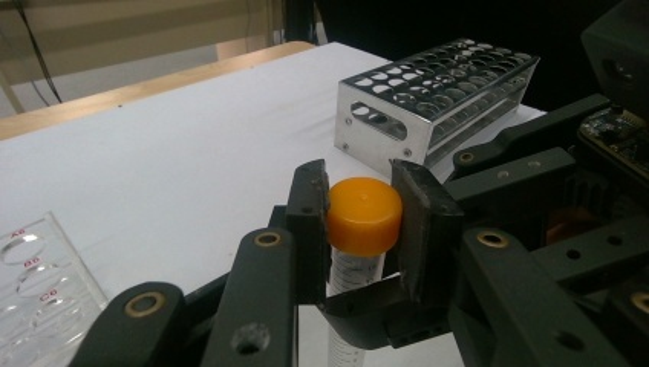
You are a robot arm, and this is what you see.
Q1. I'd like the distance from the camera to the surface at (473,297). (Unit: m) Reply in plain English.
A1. The z-distance from the camera to the surface at (473,297) is 0.069 meters.

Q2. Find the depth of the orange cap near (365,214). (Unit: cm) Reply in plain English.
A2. The camera sees the orange cap near (365,214) at a depth of 9.1 centimeters.

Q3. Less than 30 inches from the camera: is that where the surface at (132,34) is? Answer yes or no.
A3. No

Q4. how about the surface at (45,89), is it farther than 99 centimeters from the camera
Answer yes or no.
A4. Yes

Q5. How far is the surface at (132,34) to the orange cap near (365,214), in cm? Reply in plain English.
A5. The segment joining the surface at (132,34) and the orange cap near (365,214) has a length of 162.8 centimeters.

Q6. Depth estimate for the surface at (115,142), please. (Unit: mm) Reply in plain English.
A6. Looking through the camera, the surface at (115,142) is about 347 millimeters away.

